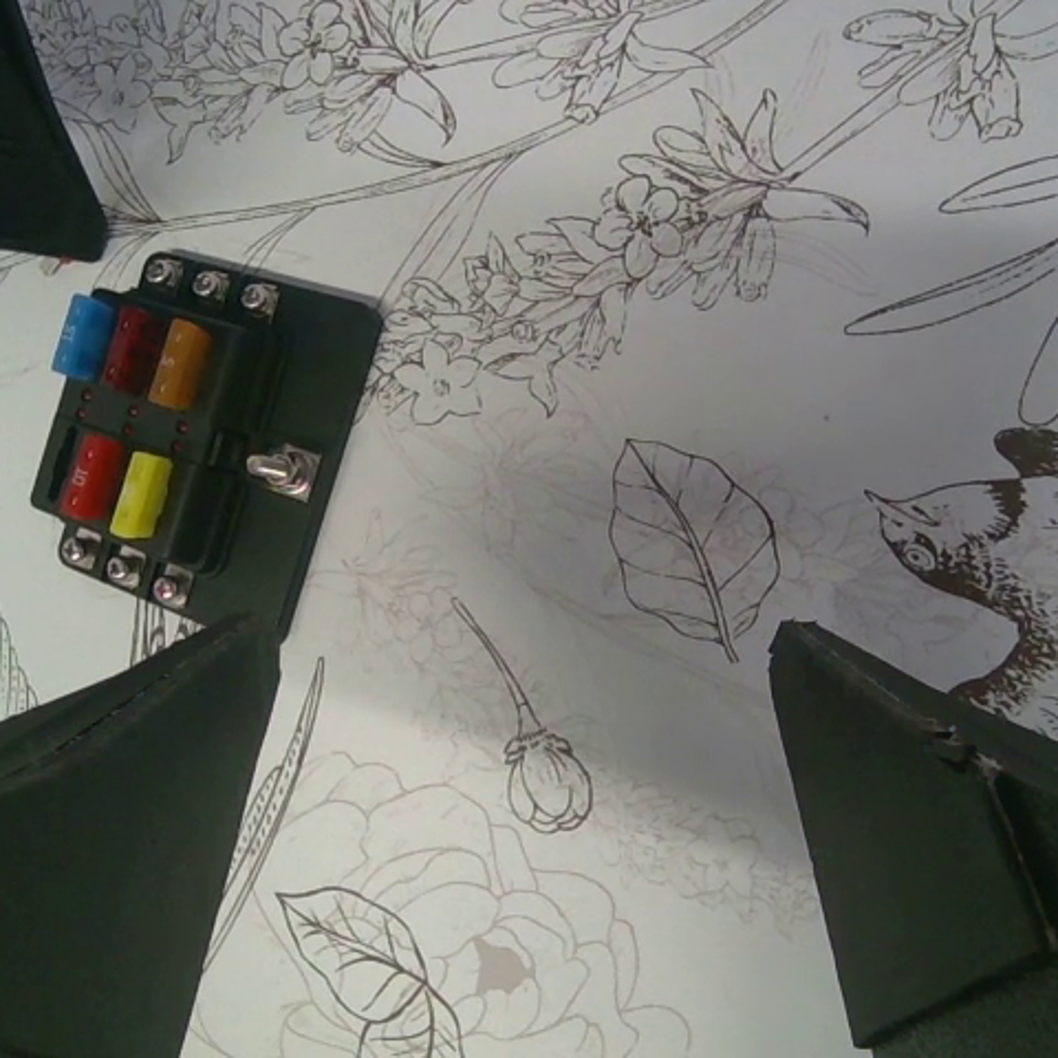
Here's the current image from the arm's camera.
**Question:** Planning a pinch grasp on the fuse box @ (217, 375): how wide is it?
A: 7.0 cm
B: 14.1 cm
C: 3.5 cm
**Answer:** A

**Question:** Work out how far the fuse box @ (217, 375) is from the red fuse @ (95, 474).
A: 1.2 cm
B: 3.6 cm
C: 0.7 cm
D: 2.1 cm
**Answer:** B

**Question:** Tell me how far into the scene the fuse box @ (217, 375) sits, measured from the camera.
A: 13.1 cm
B: 19.4 cm
C: 8.8 cm
D: 5.9 cm
**Answer:** B

